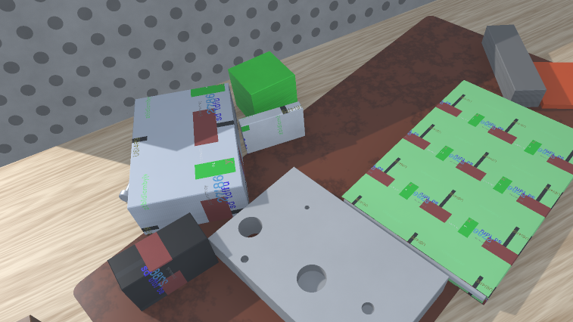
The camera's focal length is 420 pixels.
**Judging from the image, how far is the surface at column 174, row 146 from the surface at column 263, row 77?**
13.5 cm

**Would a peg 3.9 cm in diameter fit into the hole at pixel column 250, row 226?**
no

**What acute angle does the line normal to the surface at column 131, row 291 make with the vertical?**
90°

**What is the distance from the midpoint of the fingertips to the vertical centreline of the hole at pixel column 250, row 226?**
18.2 cm

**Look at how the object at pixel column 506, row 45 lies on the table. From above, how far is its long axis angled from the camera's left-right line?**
87°

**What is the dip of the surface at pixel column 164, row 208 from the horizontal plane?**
90°

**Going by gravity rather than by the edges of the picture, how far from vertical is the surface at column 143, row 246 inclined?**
90°

